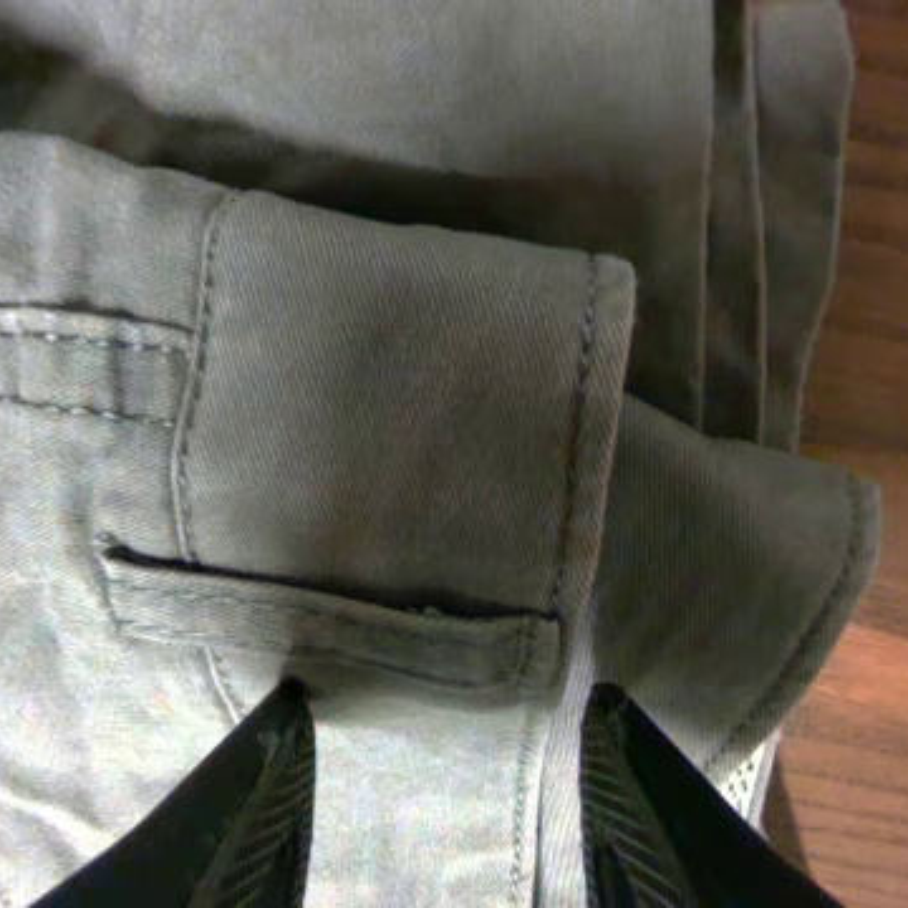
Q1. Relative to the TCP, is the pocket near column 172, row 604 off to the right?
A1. No

